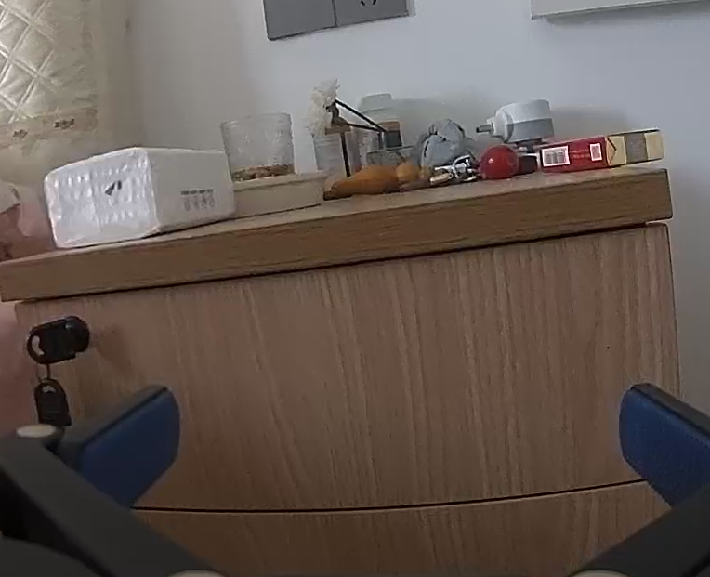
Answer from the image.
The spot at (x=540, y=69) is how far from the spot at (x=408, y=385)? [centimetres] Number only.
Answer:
52.4
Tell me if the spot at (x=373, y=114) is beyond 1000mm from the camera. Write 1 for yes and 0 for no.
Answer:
0
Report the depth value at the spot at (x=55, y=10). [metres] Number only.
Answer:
0.732
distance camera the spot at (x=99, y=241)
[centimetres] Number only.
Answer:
44.8
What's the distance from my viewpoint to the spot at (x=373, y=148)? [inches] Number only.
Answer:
29.2
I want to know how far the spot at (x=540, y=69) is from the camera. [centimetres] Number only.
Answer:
75.7
